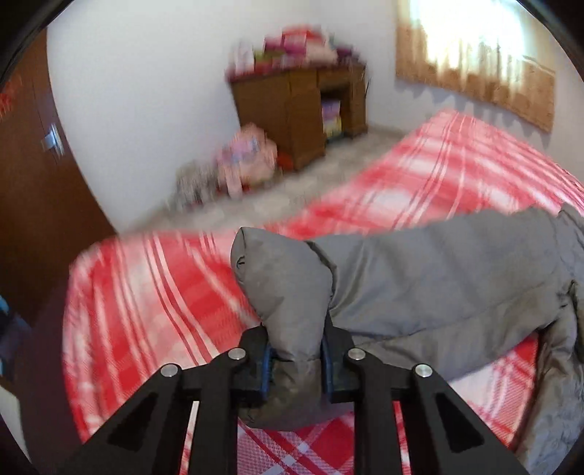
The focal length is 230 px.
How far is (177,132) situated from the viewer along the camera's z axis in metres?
1.233

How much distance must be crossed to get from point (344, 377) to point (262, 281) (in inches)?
2.32

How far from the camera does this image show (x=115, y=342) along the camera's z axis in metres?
0.184

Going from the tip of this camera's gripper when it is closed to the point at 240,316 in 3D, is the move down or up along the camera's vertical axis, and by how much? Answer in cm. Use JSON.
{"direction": "down", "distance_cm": 2.5}

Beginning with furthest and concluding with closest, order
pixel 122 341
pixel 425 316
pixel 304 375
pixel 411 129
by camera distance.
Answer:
pixel 411 129 > pixel 122 341 > pixel 425 316 > pixel 304 375

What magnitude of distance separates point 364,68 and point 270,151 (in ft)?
4.280

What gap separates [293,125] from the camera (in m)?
1.292

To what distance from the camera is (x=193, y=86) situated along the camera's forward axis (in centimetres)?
112.1

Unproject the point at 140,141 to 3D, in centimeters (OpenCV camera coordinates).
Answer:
(-98.5, -70.3, 106.1)

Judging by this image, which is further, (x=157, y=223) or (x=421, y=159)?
(x=157, y=223)

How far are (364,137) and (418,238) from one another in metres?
2.154

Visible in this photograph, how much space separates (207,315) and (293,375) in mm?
143

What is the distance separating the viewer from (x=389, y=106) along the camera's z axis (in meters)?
1.733

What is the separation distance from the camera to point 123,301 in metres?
0.222

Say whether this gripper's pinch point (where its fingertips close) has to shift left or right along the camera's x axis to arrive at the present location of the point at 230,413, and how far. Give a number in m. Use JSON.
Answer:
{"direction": "left", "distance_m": 0.018}

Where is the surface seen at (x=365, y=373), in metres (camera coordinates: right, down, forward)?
(0.024, 0.041, 0.065)

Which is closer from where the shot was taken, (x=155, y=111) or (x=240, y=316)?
(x=240, y=316)

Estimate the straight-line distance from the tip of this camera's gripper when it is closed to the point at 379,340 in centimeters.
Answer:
7.2

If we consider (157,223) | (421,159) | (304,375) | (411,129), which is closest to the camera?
(304,375)

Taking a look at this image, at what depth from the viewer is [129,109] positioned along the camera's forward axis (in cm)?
88.5

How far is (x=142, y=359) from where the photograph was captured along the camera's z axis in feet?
0.557

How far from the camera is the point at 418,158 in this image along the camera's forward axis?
38.7 cm

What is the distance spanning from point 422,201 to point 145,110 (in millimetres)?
1551

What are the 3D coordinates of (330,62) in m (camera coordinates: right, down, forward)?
(0.276, -1.448, 1.252)

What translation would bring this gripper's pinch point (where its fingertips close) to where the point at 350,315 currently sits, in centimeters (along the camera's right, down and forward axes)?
(4.1, 1.1, 2.1)

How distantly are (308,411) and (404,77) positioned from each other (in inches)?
89.92

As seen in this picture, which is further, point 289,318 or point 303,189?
point 303,189
